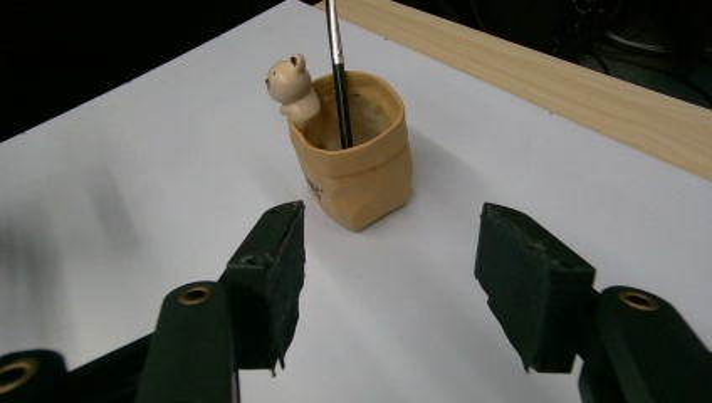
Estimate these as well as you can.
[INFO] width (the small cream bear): 2.4 centimeters
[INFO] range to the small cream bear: 20.7 centimeters
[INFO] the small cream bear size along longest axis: 3.6 centimeters
